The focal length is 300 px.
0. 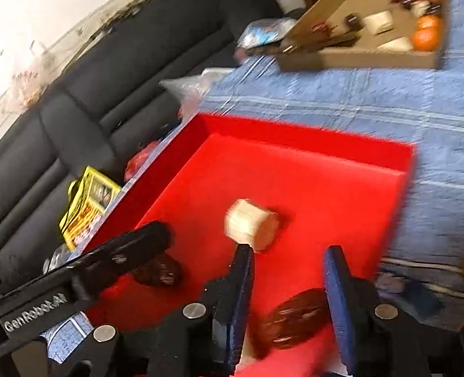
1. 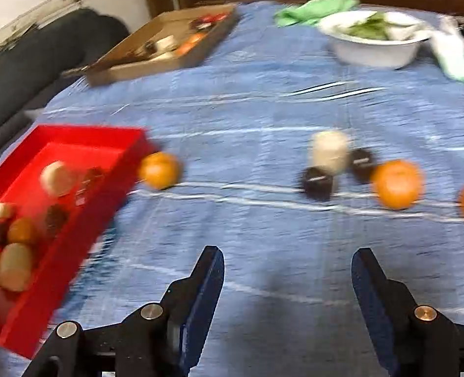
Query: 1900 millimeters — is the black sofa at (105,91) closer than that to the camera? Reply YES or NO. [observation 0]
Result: YES.
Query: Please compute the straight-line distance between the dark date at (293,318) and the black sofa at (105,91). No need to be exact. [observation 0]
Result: 1059 millimeters.
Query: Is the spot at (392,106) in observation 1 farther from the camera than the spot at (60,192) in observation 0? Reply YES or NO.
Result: NO.
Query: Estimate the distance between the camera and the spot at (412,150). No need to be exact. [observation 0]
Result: 178 millimeters.
